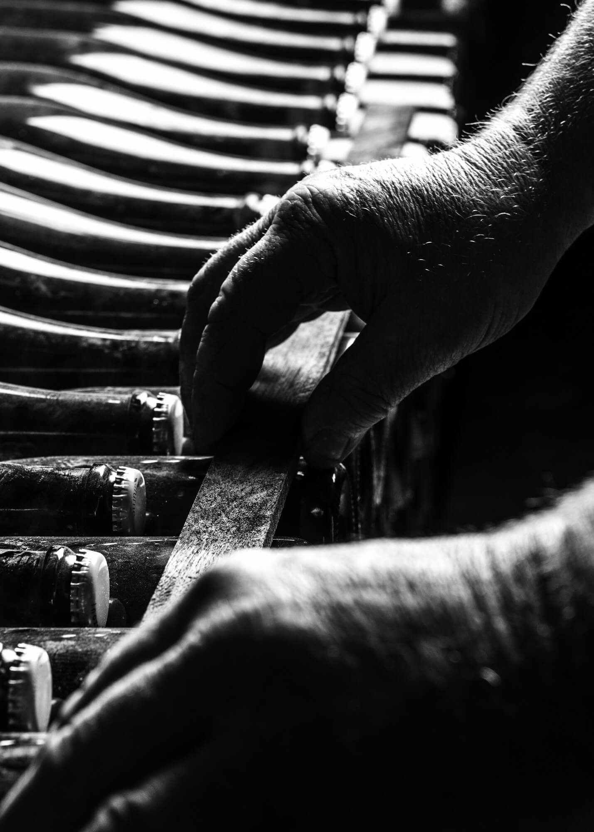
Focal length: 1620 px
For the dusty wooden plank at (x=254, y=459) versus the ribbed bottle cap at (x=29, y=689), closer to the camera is the ribbed bottle cap.
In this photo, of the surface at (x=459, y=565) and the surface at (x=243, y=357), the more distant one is the surface at (x=243, y=357).
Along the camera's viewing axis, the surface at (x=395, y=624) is forty-five centimetres out.
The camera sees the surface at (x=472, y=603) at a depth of forty-five centimetres.
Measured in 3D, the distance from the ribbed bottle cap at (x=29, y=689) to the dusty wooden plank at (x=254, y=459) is fifteen centimetres.
